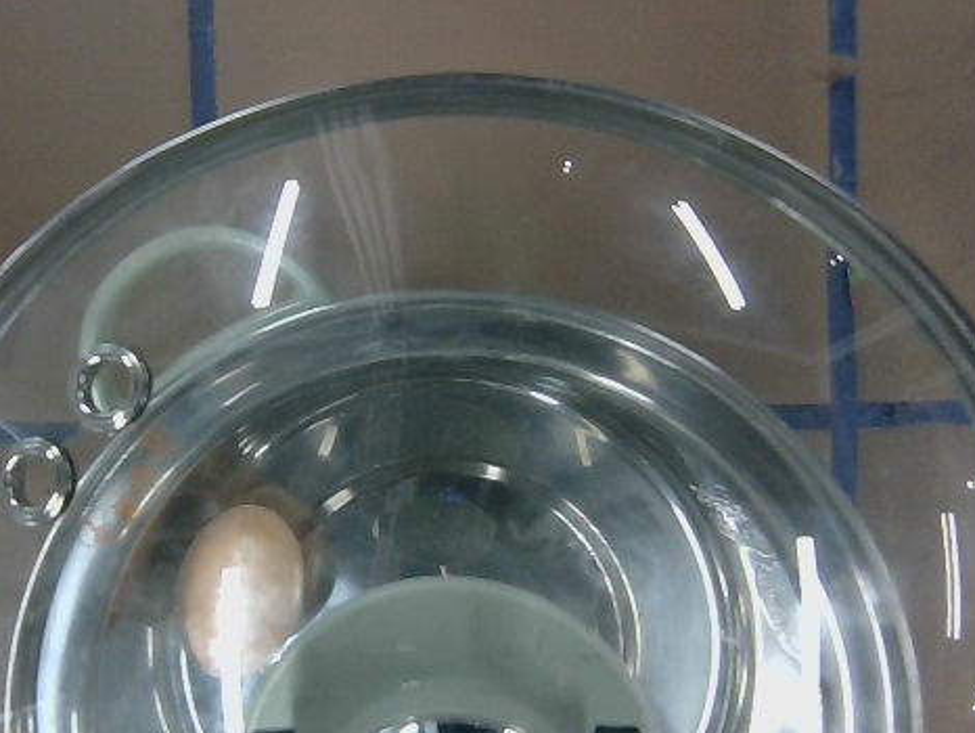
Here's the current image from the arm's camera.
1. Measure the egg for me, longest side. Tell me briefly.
5.1 centimeters or so.
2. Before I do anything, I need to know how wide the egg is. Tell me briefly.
Approximately 3.6 centimeters.
